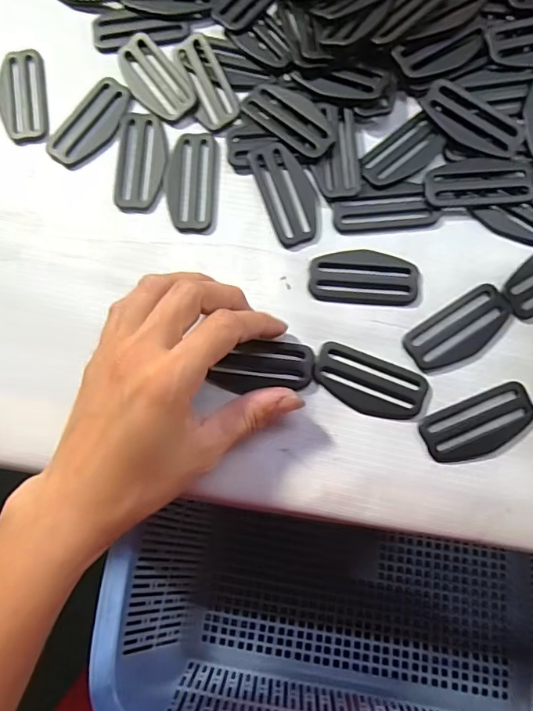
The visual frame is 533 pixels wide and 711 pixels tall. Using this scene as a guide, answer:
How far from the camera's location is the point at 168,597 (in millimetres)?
374

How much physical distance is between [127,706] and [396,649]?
0.213 metres

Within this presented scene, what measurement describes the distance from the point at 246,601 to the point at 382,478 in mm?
226

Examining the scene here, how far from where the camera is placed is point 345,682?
15.04 inches

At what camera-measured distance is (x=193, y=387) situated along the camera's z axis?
20.9 cm

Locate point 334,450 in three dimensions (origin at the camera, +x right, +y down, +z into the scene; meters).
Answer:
(0.035, 0.049, 0.248)

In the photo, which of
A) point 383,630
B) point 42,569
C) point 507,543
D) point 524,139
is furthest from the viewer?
point 383,630

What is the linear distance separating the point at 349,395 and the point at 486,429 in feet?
0.236

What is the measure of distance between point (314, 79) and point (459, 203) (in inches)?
4.35

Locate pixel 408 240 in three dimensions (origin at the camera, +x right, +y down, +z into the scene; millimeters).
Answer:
(79, -64, 268)

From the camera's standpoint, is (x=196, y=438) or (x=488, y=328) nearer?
(x=196, y=438)

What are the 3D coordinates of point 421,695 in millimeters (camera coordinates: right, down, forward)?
(120, 264, 373)

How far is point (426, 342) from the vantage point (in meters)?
0.256

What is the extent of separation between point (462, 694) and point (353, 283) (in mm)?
341

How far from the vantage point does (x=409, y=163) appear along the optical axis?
27.5cm

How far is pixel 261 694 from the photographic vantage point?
353 mm

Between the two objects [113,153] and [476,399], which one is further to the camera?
[113,153]

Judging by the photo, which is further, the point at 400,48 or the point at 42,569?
the point at 400,48

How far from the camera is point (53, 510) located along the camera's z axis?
20.3 cm

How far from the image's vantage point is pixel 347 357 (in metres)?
0.257

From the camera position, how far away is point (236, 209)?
27.3 centimetres

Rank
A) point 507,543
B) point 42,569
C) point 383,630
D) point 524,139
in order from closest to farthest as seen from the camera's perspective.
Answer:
1. point 42,569
2. point 507,543
3. point 524,139
4. point 383,630

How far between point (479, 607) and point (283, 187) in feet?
1.213
